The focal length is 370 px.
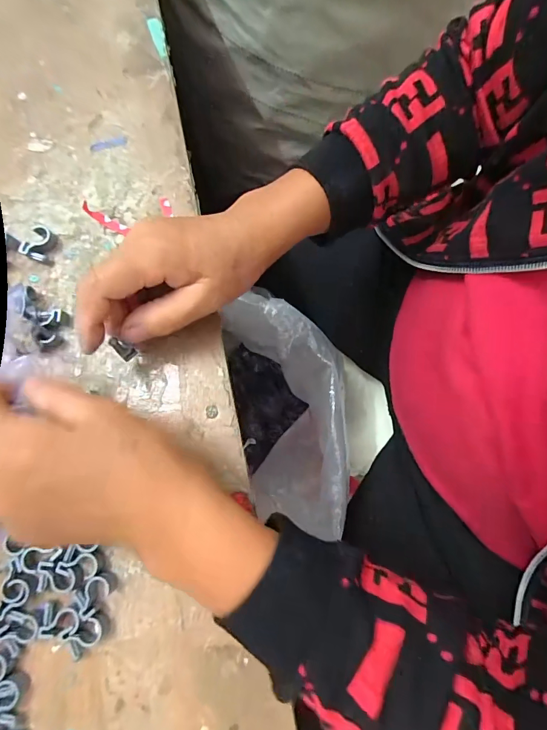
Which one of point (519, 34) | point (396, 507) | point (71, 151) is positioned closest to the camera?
point (519, 34)

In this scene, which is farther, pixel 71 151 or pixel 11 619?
pixel 71 151

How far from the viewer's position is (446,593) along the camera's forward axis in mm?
316

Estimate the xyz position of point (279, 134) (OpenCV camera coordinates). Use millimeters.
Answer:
(9, -342, 546)

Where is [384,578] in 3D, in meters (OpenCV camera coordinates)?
(0.060, 0.115, 0.198)

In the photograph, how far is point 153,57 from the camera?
306 millimetres

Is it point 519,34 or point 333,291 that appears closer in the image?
point 519,34

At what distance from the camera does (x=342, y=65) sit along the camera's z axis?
424 millimetres

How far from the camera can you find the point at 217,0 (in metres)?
0.431

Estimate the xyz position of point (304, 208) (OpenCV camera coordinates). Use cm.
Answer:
(2.0, -10.3, 24.2)

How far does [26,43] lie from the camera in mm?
314

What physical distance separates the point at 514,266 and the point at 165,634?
31.8 centimetres

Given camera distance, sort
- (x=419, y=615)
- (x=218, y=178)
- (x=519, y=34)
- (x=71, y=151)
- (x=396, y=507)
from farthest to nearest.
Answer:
1. (x=218, y=178)
2. (x=396, y=507)
3. (x=71, y=151)
4. (x=519, y=34)
5. (x=419, y=615)

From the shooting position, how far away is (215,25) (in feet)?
1.507

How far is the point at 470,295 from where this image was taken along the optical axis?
26.6cm

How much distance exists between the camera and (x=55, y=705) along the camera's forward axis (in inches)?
8.82

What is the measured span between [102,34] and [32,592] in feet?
1.419

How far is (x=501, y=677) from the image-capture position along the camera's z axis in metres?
0.175

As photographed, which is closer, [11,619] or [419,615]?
[419,615]

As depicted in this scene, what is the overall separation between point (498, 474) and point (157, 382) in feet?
0.804

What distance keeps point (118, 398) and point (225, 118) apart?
0.508 metres

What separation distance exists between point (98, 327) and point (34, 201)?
0.515 ft

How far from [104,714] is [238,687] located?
81 mm
